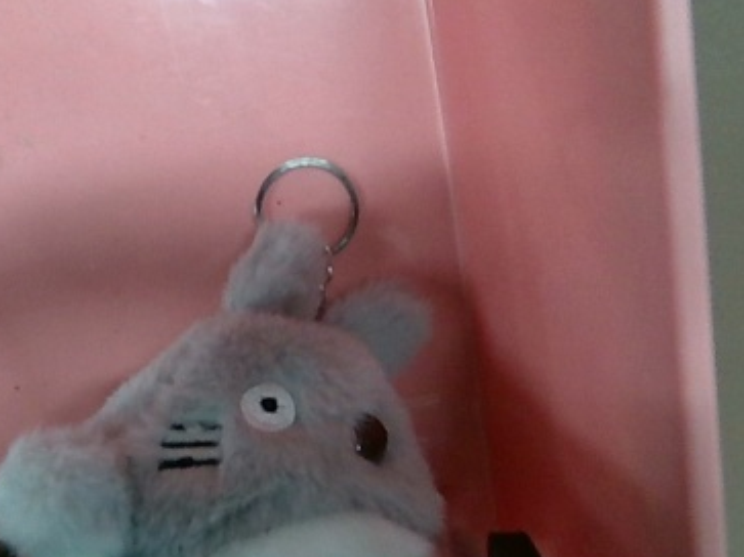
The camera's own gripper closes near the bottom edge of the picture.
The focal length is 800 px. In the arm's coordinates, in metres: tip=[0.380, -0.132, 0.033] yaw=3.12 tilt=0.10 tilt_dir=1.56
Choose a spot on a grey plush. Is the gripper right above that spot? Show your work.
Grey plush: pixel (240, 463)
Spot straight below the gripper: (253, 549)
Error right in the image ~ -0.001 m
Error up in the image ~ 0.023 m
Image right, in the arm's axes = (cos(yaw), sin(yaw)) = (cos(3.12), sin(3.12)) = (-1.000, 0.022)
Image up, in the arm's axes = (-sin(yaw), cos(yaw)) = (-0.022, -1.000)
Move = error right * image right + error up * image up = -0.001 * (-1.000, 0.022) + 0.023 * (-0.022, -1.000) = (0.000, -0.023) m
Goal = tip + move = (0.380, -0.132) + (0.000, -0.023) = (0.380, -0.155) m
Length of the move = sqrt(0.000**2 + (-0.023)**2) = 0.023 m
Lined up (within 0.02 m)? 0.023 >= 0.02, so no
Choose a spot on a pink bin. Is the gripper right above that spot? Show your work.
Pink bin: pixel (548, 177)
Spot straight below the gripper: (253, 549)
Error right in the image ~ 0.050 m
Error up in the image ~ 0.078 m
Image right, in the arm's axes = (cos(yaw), sin(yaw)) = (cos(3.12), sin(3.12)) = (-1.000, 0.022)
Image up, in the arm's axes = (-sin(yaw), cos(yaw)) = (-0.022, -1.000)
Move = error right * image right + error up * image up = 0.050 * (-1.000, 0.022) + 0.078 * (-0.022, -1.000) = (-0.052, -0.077) m
Goal = tip + move = (0.380, -0.132) + (-0.052, -0.077) = (0.328, -0.209) m
Length of the move = sqrt((-0.052)**2 + (-0.077)**2) = 0.093 m
Lined up (within 0.02 m)? 0.093 >= 0.02, so no
